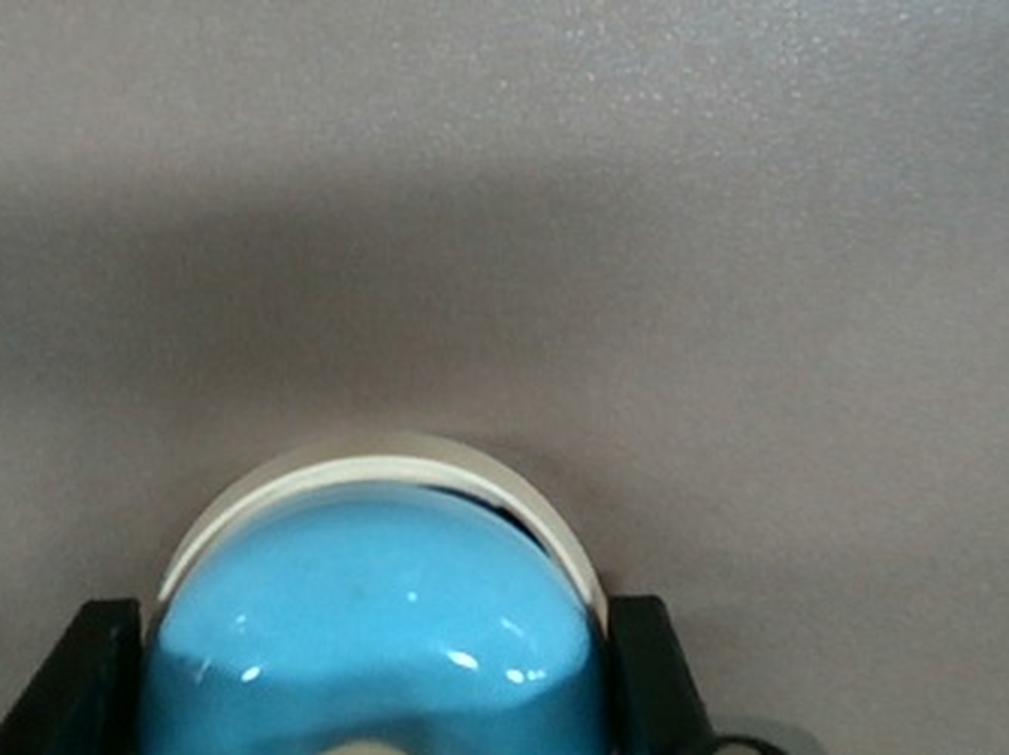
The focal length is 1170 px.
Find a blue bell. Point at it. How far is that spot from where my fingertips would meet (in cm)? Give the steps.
Where the fingertips would meet: at (370, 647), depth ≈ 16.4 cm
Blue bell: at (373, 687), depth ≈ 12.6 cm
Forward = object depth − fingertip depth = 12.6 − 16.4 = -3.8 cm
Right of the fingertips ≈ 0.3 cm
Down from the fingertips ≈ -0.9 cm
Distance = √(forward² + right² + down²) = √((-3.8)² + 0.3² + (-0.9)²) = 3.9 cm
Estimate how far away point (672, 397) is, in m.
0.158
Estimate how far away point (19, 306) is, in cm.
15.9
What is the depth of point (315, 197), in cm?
15.7
